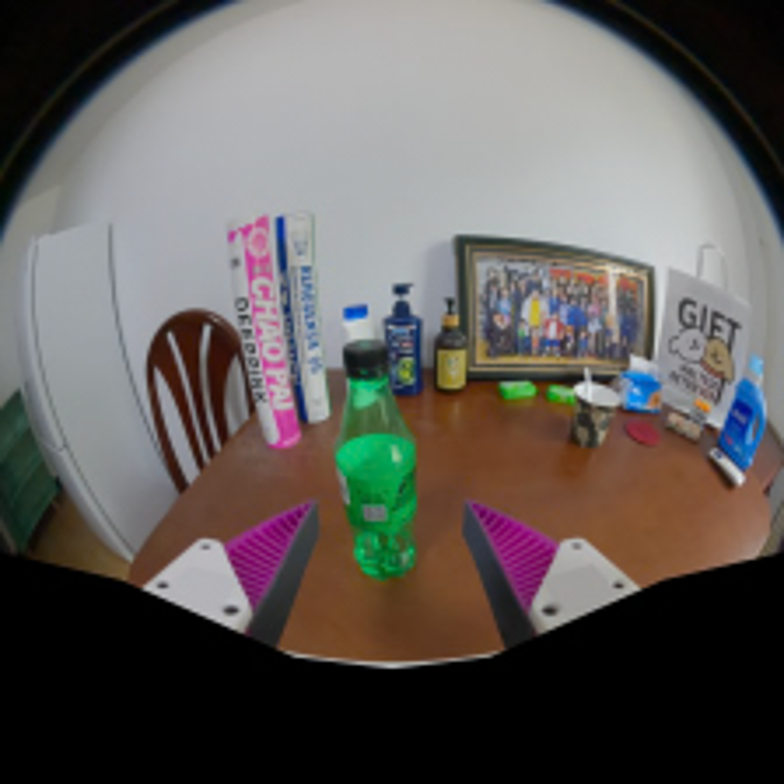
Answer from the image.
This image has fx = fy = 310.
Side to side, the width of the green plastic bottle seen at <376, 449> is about 0.057 m.
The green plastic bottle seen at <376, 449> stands 0.245 m high.
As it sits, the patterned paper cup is 0.092 m tall.
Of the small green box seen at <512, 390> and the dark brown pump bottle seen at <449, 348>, the dark brown pump bottle is taller.
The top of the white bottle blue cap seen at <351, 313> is 0.205 m above the tabletop.
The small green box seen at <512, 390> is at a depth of 0.643 m.
